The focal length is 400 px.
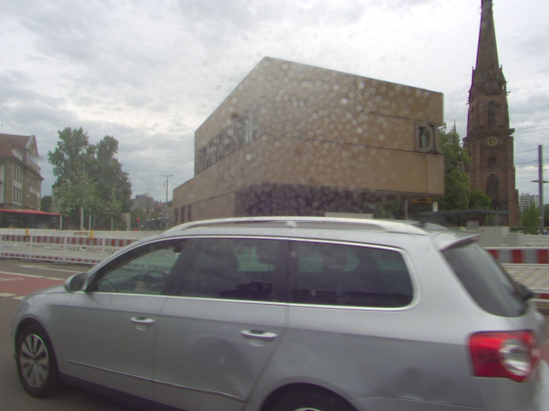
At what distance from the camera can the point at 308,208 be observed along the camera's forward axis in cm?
1955

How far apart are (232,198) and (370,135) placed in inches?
266

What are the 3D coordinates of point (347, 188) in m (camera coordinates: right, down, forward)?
(3.02, -0.68, 16.36)

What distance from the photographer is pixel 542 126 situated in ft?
54.7

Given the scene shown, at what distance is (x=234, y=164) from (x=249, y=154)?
2079mm

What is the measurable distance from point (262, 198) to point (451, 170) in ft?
198

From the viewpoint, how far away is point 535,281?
1088 cm

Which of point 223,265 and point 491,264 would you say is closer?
point 491,264

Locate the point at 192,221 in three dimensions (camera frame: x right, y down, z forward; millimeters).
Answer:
(-5539, 1075, 26934)

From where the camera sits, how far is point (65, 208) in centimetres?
3721

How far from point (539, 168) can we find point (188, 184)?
80.0 feet

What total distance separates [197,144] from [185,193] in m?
4.93

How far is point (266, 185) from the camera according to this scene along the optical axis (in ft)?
49.0

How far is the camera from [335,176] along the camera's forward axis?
52.8 feet

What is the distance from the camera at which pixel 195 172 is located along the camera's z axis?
26618 millimetres

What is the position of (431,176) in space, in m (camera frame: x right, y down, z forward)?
(7.21, -1.28, 18.12)

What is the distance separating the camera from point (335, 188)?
16.1 metres

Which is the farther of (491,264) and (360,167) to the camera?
(360,167)

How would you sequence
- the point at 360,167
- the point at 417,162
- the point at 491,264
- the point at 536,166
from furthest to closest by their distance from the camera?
the point at 536,166 > the point at 417,162 > the point at 360,167 > the point at 491,264

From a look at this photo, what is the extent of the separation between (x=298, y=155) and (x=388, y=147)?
4441mm

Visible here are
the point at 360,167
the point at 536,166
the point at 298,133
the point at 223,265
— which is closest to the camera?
the point at 223,265

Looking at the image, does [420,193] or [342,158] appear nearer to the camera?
[342,158]

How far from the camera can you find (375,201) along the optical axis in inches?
849
